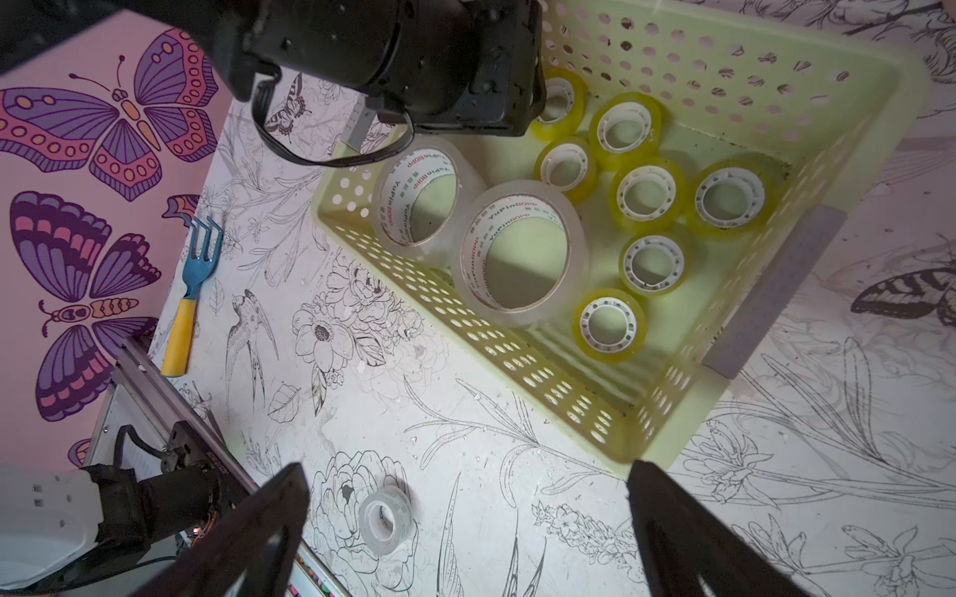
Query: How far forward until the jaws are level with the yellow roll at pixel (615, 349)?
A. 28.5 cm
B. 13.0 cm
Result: B
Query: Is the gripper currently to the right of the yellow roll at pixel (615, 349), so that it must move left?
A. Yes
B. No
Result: B
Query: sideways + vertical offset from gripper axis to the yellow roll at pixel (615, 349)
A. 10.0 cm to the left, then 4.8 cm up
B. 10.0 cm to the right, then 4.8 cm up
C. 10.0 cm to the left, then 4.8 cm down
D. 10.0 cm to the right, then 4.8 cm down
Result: D
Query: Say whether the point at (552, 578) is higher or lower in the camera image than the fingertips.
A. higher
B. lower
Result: B
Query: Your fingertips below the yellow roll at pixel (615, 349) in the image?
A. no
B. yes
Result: B
